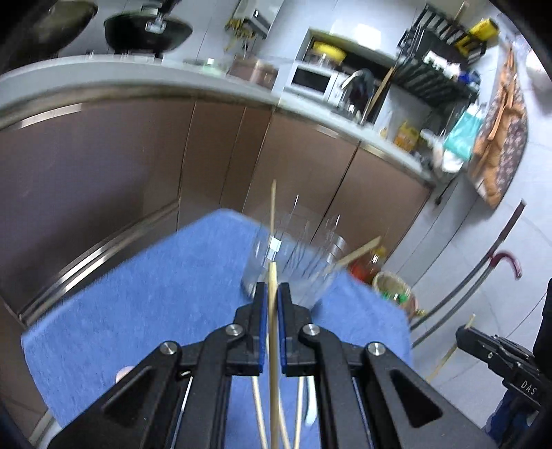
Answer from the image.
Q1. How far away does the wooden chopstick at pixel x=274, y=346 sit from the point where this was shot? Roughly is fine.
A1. 109 mm

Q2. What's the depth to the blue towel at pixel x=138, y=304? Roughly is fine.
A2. 270 mm

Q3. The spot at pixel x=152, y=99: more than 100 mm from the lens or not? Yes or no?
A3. yes

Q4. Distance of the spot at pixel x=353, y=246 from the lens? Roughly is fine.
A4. 1122 mm

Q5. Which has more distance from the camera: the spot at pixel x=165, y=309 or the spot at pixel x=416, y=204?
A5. the spot at pixel x=416, y=204

